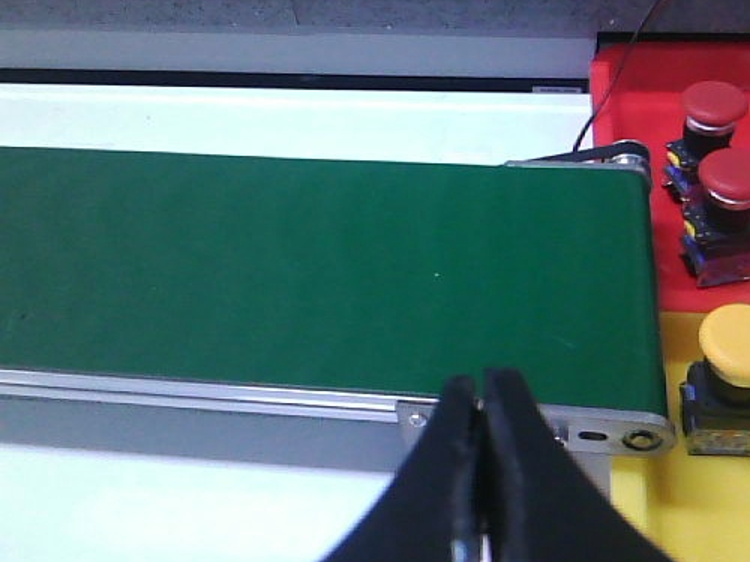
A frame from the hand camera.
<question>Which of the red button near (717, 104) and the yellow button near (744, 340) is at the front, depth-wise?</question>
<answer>The yellow button</answer>
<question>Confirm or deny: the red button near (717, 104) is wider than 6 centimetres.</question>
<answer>No</answer>
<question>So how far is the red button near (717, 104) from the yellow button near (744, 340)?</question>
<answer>16.7 centimetres</answer>
